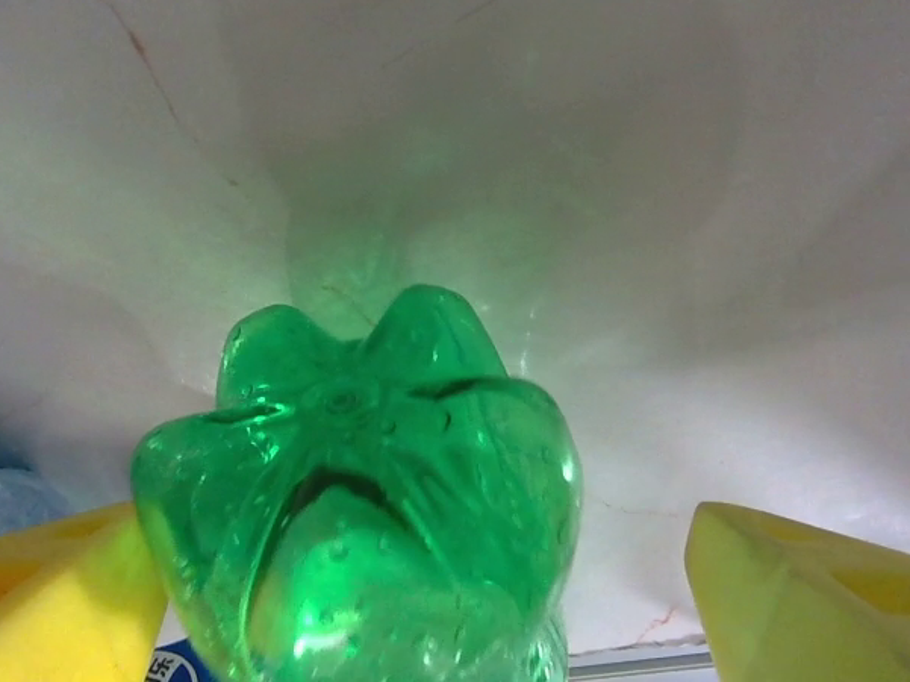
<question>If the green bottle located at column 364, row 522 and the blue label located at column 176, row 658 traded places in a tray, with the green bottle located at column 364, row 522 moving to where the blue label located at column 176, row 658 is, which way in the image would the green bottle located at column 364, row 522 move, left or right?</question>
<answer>left</answer>
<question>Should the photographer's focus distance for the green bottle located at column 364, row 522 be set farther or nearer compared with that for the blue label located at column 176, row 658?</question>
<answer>nearer</answer>
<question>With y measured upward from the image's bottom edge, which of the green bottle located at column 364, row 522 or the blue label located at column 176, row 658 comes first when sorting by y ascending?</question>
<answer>the blue label</answer>
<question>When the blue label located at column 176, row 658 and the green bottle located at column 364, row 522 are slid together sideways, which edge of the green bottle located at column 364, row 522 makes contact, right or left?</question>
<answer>left</answer>
